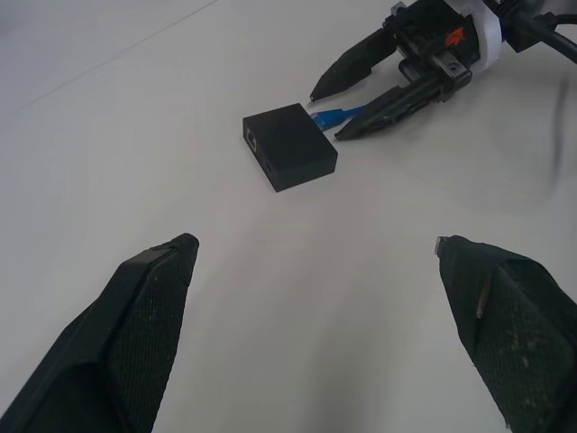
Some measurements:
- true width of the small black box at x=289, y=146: 4.7 cm
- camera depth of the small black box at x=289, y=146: 23.3 cm
